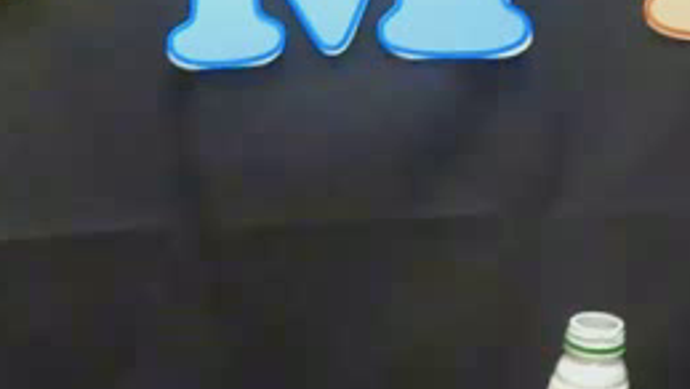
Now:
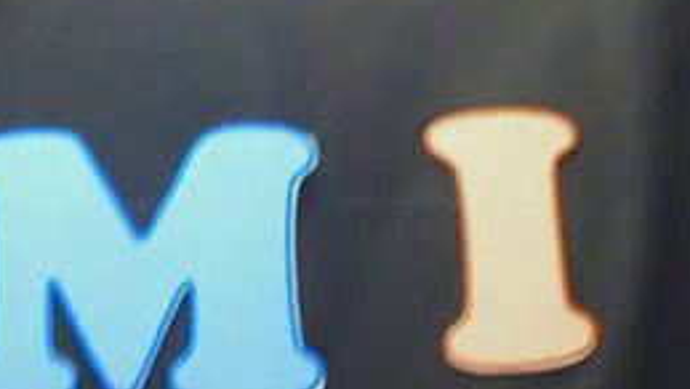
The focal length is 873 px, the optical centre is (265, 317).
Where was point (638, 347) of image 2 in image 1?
out of view
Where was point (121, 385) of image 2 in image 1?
[330, 38]
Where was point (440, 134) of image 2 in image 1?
out of view
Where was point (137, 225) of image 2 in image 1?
out of view
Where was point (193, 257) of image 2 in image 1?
out of view
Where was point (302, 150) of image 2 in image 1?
out of view
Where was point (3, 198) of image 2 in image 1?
out of view
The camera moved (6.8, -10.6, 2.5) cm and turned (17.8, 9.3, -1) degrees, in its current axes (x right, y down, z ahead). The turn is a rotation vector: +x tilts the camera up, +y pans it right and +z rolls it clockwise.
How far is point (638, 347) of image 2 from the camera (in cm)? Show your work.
Match in image 1: out of view, so can't triangulate
Depth ≈ 83.7 cm
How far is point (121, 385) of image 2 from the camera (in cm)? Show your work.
Match in image 1: (330, 38)
Lens distortion: too large to triangulate
Depth ≈ 80.4 cm
